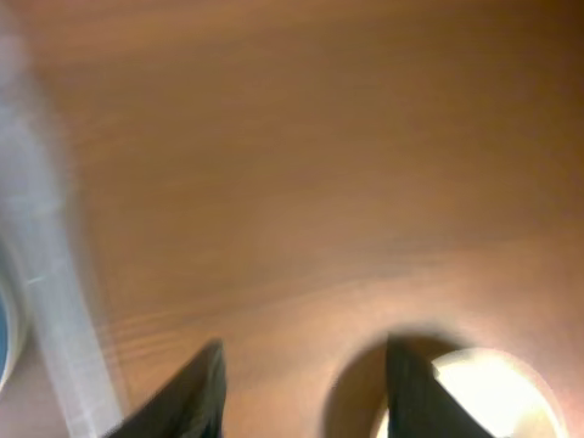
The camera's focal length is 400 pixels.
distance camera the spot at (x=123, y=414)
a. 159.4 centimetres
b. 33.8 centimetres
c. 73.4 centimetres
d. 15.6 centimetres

b.

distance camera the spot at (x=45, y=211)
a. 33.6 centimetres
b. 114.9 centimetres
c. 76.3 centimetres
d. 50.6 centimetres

a.

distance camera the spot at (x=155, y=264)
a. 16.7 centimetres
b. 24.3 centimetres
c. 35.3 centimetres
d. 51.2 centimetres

c.

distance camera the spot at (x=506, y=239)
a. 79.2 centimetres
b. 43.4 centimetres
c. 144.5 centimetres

b.

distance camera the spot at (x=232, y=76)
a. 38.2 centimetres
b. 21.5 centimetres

a.

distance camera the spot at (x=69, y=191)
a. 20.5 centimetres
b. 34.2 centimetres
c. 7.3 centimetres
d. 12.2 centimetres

b.

